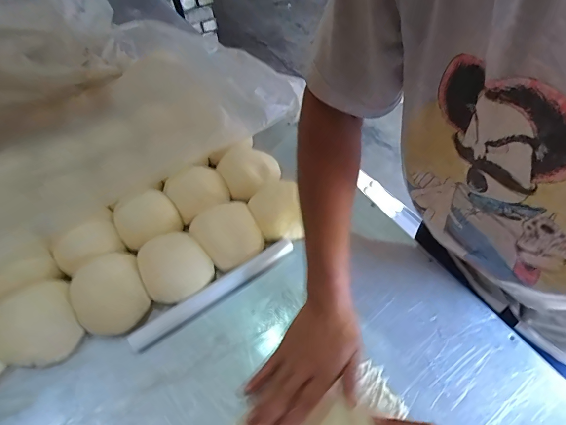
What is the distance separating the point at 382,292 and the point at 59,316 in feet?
1.453

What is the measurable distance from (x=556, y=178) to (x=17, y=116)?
2.909 ft

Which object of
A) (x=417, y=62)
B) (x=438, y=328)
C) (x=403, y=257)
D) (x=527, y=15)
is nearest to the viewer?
(x=527, y=15)

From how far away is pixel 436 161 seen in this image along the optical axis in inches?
12.55

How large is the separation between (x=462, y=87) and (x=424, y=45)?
1.70 inches

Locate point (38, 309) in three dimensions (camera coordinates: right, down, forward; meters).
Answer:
(-0.327, 0.130, 0.487)

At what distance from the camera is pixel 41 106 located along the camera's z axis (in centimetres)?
74.9

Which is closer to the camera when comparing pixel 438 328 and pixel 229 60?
pixel 438 328

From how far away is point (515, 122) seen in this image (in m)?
0.215

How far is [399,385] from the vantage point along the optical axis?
409 mm

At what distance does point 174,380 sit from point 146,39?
2.699ft

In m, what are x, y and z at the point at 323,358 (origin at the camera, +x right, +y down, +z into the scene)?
(0.048, 0.168, 0.397)

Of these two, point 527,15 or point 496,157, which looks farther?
point 496,157

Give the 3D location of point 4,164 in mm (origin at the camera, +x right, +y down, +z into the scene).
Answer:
(-463, -80, 610)

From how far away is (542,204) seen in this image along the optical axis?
0.730ft

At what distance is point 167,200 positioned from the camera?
583 millimetres

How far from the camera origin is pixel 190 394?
1.405ft

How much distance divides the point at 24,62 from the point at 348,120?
25.84 inches

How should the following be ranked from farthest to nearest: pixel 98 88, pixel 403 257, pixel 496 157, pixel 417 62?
pixel 98 88, pixel 403 257, pixel 417 62, pixel 496 157

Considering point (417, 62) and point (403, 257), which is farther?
point (403, 257)

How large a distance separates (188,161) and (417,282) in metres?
0.426

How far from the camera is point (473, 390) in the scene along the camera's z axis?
1.316ft

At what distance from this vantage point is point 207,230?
543 millimetres
